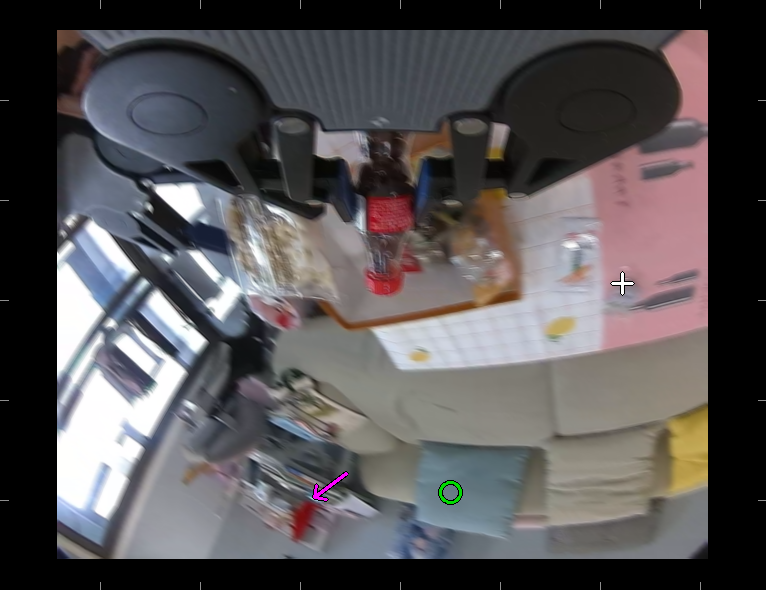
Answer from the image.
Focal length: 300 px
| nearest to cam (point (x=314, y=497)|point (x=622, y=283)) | point (x=622, y=283) |
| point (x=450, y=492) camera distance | 961 millimetres |
